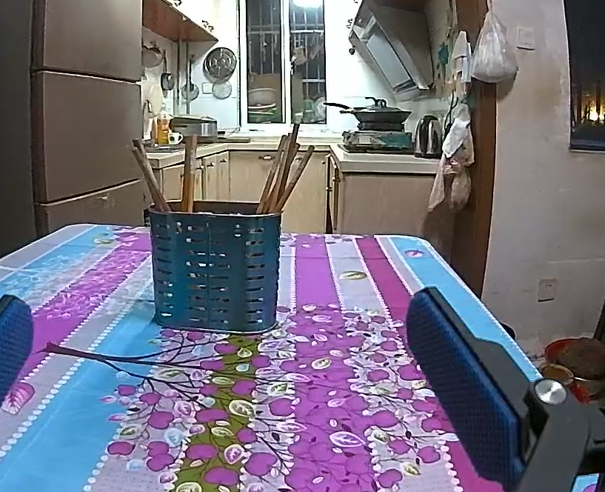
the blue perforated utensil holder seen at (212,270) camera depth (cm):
48.9
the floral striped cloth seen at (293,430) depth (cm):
35.0
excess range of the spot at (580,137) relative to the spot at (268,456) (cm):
128.5
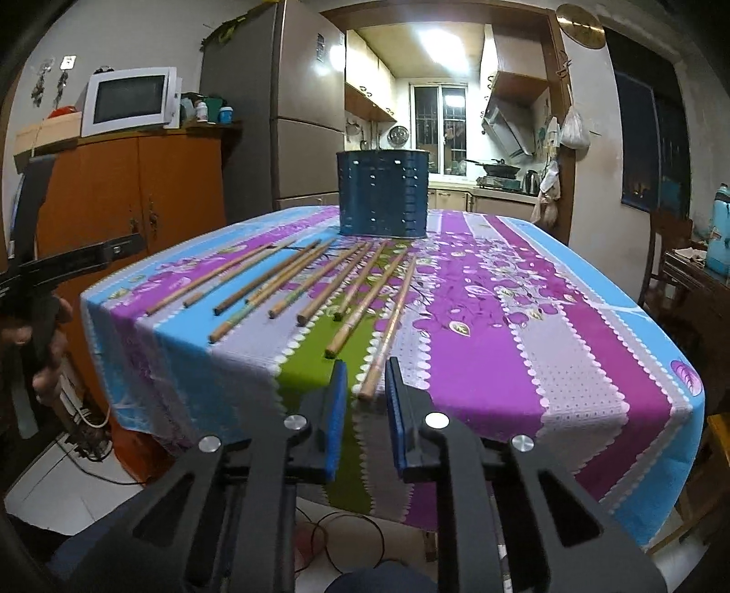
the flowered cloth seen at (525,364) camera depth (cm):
14.4
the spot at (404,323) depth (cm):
19.2
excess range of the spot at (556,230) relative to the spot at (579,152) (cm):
29.7
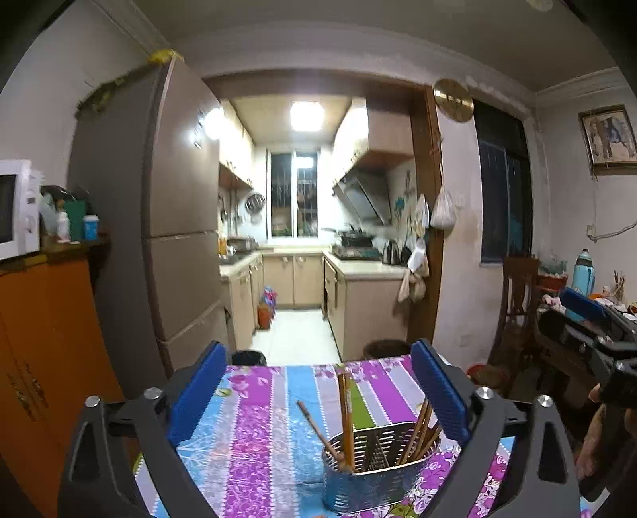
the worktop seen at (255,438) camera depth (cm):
38.8
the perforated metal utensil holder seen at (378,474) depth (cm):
20.3
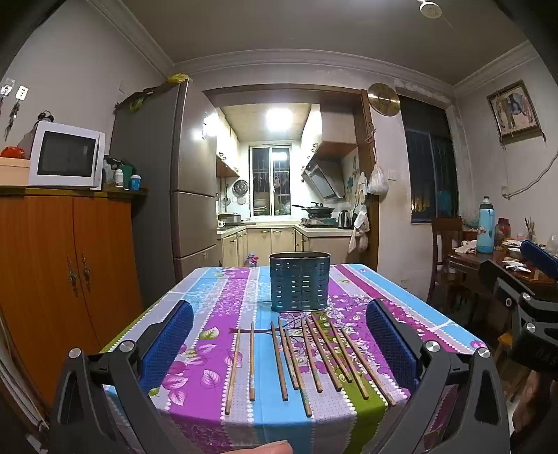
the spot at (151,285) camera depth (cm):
105.6
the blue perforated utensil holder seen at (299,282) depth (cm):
50.6
